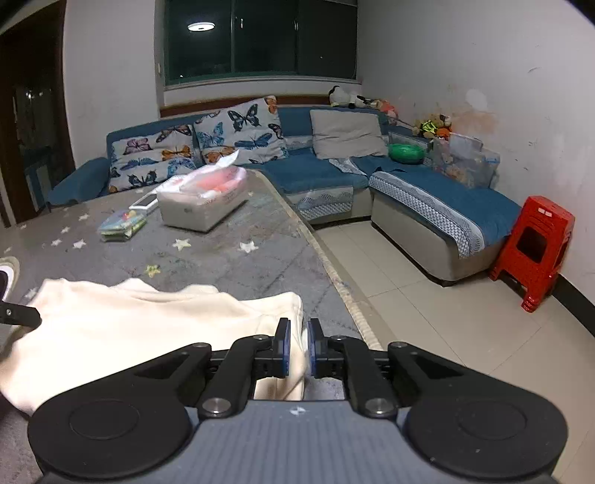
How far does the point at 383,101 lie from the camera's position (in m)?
2.228

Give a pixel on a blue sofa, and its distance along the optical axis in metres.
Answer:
(409, 186), 1.406 metres

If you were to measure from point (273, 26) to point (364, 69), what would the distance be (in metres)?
1.106

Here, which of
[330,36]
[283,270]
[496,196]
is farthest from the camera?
[330,36]

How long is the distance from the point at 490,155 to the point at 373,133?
0.990m

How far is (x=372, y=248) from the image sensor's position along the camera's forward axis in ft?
5.091

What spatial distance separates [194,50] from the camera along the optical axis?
78.95 inches

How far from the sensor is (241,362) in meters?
0.078

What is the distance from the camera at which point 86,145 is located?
157.6 centimetres

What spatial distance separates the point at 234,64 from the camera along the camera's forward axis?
2242 mm

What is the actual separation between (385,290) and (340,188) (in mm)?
675

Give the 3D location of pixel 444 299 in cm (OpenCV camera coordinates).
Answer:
(71.6, 20.2, 119.8)

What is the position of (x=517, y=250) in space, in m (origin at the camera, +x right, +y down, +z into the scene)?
(1.151, -0.039, 1.103)

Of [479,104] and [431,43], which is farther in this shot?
[431,43]

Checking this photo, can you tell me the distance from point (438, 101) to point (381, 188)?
3.593 ft

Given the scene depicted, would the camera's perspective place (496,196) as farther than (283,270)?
Yes

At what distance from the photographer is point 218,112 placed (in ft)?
5.610

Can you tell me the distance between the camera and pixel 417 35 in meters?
1.629
